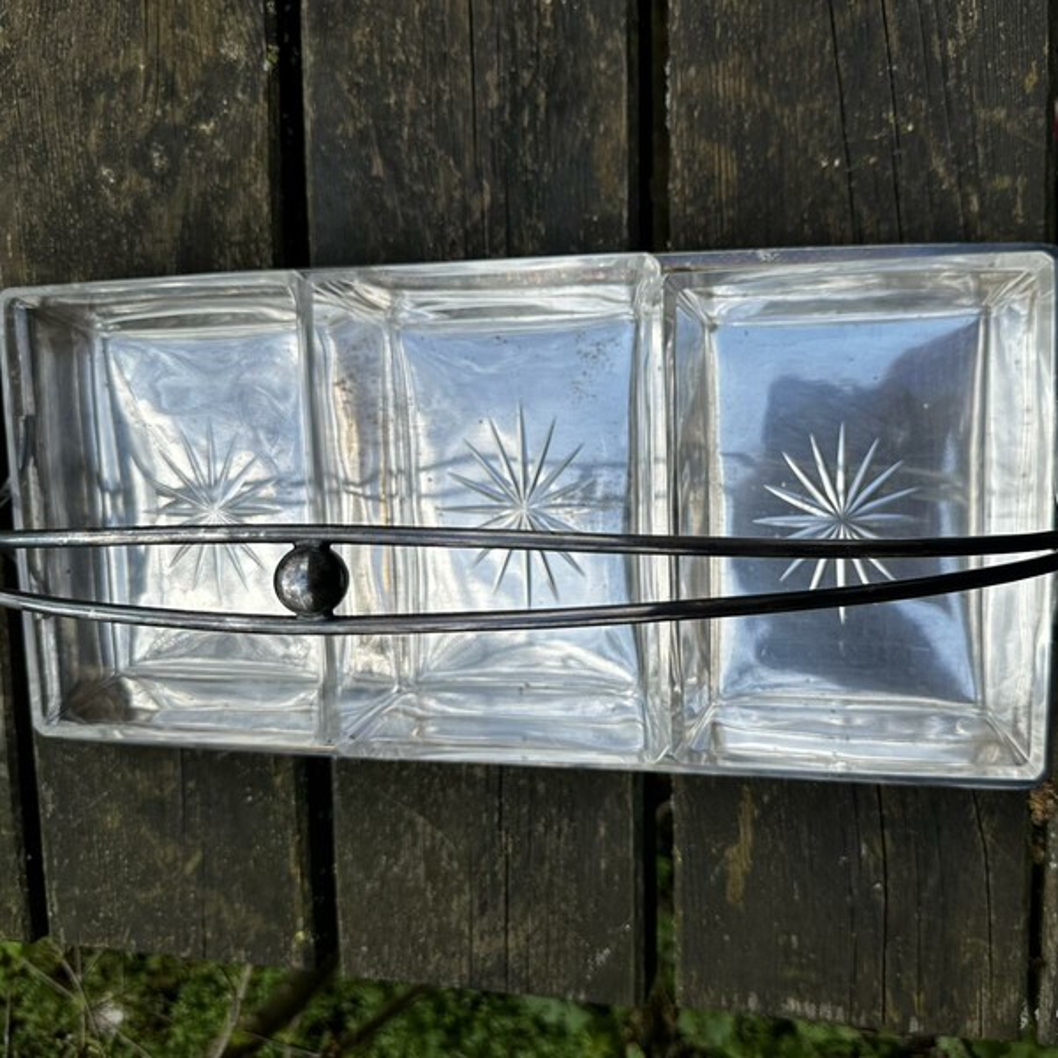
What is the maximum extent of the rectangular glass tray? 11.8 inches.
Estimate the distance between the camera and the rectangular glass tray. 17.8 inches.
